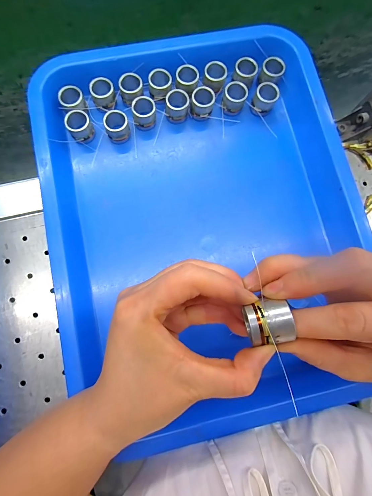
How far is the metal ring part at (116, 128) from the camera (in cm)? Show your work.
Edge pixels: (116, 109), (116, 143)
Physical size ≈ 3.6 cm
Apparent size = 143 − 109 = 34 px
Focal length ≈ 250 px
Distance from the camera = focal length × physical size / apparent size = 250 × 3.6 / 34 = 26.5 cm
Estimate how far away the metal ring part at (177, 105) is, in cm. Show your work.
Edge pixels: (177, 89), (177, 122)
Physical size ≈ 3.7 cm
Apparent size = 122 − 89 = 33 px
Distance from the camera = focal length × physical size / apparent size = 250 × 3.7 / 33 = 28.0 cm
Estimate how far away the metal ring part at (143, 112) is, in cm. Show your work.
Edge pixels: (143, 95), (143, 129)
Physical size ≈ 3.7 cm
Apparent size = 129 − 95 = 34 px
Distance from the camera = focal length × physical size / apparent size = 250 × 3.7 / 34 = 27.2 cm
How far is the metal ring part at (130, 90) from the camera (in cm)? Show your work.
Edge pixels: (128, 72), (128, 105)
Physical size ≈ 3.6 cm
Apparent size = 105 − 72 = 33 px
Distance from the camera = focal length × physical size / apparent size = 250 × 3.6 / 33 = 27.3 cm
